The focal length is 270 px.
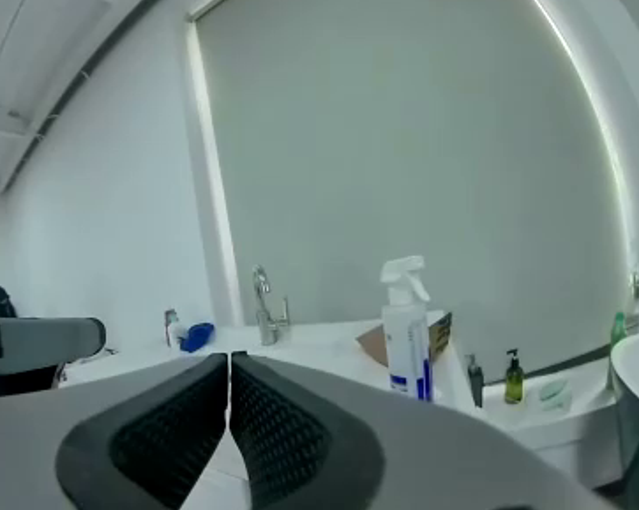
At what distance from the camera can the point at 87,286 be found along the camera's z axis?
1.284 meters

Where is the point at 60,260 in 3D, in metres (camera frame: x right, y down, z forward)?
(-1.938, 0.105, 1.407)

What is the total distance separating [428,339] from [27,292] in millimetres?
3513

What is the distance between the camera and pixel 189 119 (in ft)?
3.278

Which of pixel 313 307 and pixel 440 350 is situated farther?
pixel 313 307

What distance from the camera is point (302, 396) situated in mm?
88

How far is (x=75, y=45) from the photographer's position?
1.042 meters

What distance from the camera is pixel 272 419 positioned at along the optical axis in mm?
88

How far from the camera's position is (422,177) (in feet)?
3.008

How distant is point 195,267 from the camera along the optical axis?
997mm

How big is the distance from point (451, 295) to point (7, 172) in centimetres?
465.5

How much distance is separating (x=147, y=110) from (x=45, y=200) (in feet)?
5.382

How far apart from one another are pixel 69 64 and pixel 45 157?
1025mm

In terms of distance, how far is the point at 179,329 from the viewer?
92.6 cm

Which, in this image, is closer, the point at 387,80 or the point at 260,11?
the point at 387,80

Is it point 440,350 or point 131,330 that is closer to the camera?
point 440,350

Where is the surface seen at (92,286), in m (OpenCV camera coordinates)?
(-1.381, 0.247, 1.260)

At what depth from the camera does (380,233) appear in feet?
3.195

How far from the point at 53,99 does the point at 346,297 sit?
2753mm

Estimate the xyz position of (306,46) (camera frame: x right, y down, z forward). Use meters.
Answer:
(-0.002, -0.892, 0.966)

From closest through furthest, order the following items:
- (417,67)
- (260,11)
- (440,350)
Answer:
(440,350)
(417,67)
(260,11)

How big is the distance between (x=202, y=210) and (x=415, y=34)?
1116mm

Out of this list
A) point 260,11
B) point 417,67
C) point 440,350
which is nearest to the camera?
point 440,350
